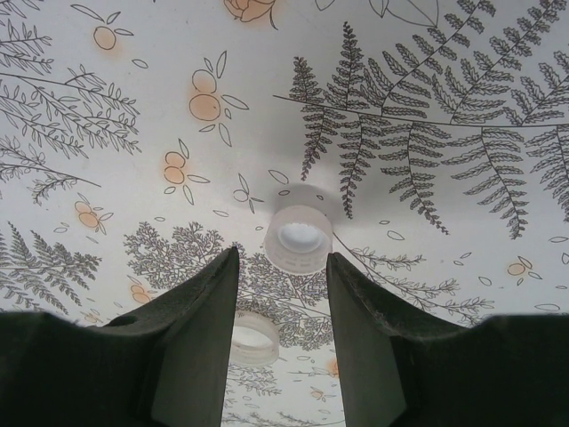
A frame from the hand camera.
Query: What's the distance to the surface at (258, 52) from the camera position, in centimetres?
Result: The camera is 12.4 cm from the surface at (258, 52).
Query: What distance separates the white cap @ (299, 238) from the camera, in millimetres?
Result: Estimated at 167 mm.
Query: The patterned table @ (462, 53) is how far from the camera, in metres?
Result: Around 0.115 m.
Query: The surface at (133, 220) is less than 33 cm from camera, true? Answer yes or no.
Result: yes
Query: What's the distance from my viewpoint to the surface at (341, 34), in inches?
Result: Estimated at 4.6 in.
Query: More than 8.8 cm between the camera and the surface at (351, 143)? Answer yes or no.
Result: yes
